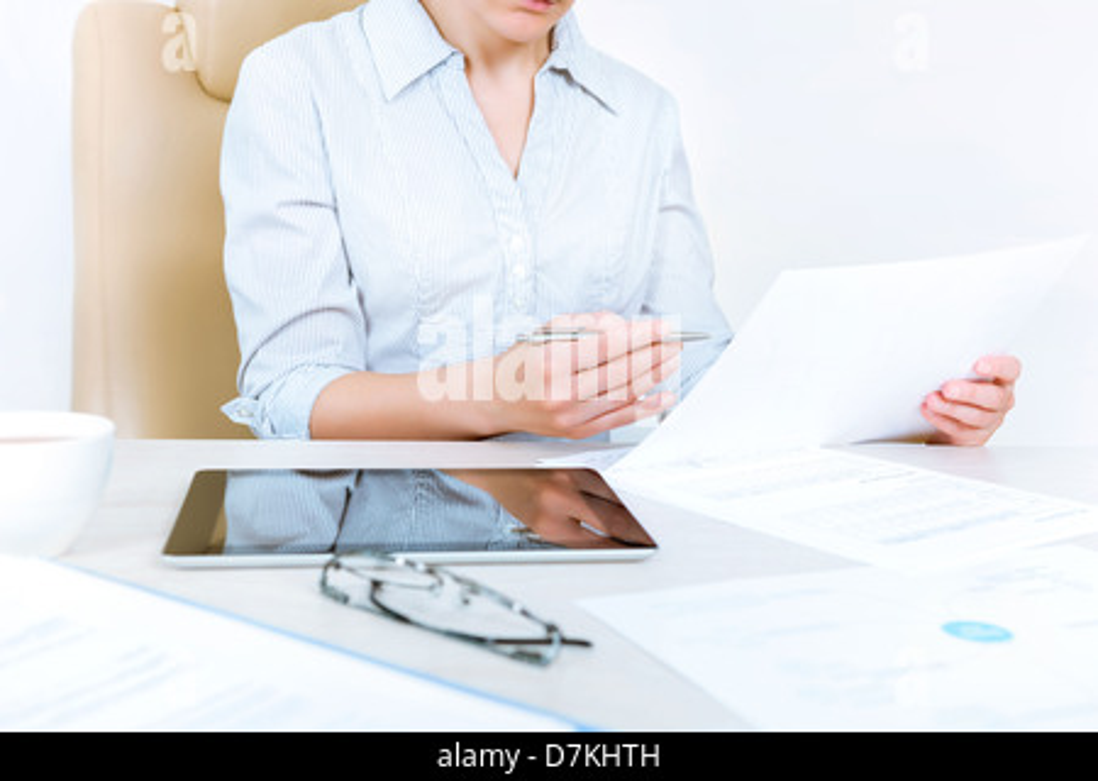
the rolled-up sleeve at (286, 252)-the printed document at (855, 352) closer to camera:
printed document
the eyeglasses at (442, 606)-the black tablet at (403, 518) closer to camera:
eyeglasses
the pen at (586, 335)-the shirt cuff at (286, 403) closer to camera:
pen
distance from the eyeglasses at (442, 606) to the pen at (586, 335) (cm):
30.1
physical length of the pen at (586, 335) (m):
0.118
